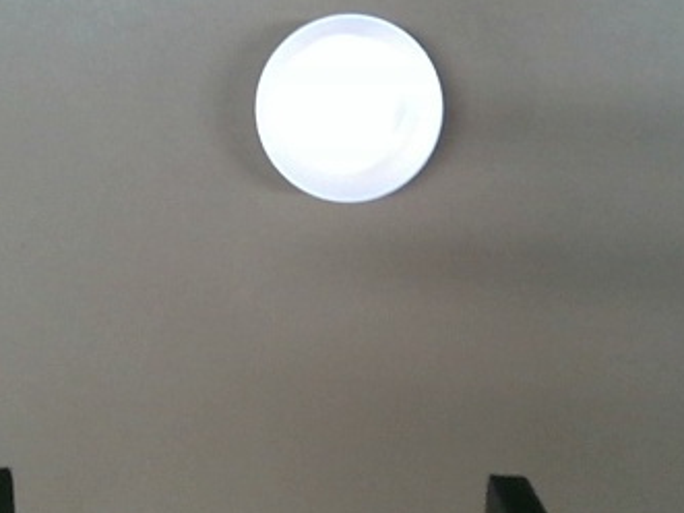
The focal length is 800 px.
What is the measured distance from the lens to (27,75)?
0.539 meters

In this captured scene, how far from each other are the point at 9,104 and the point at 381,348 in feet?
1.044

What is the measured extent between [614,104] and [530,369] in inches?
7.88

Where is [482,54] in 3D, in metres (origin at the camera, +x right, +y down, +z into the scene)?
(0.095, -0.138, 0.544)

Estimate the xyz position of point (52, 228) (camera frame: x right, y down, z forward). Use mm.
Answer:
(-209, -20, 568)

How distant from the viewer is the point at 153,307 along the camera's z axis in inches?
23.08

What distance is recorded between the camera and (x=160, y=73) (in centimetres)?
54.2

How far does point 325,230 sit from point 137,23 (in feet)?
0.635

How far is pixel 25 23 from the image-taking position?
529 millimetres

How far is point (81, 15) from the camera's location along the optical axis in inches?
20.84

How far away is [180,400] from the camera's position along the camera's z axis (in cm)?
60.6

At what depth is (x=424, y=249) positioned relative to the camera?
58.0cm

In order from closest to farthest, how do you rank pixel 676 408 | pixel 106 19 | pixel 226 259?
pixel 106 19
pixel 226 259
pixel 676 408

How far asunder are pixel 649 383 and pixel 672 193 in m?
0.144

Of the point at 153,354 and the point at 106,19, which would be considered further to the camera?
the point at 153,354

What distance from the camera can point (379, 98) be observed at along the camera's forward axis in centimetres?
54.8

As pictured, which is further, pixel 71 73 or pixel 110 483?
pixel 110 483

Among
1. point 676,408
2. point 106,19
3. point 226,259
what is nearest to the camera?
point 106,19

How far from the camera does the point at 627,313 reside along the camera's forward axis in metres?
0.595

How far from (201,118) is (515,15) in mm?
225

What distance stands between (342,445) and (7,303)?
10.74 inches

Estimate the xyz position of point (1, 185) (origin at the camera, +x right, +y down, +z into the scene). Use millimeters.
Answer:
(-244, -51, 559)
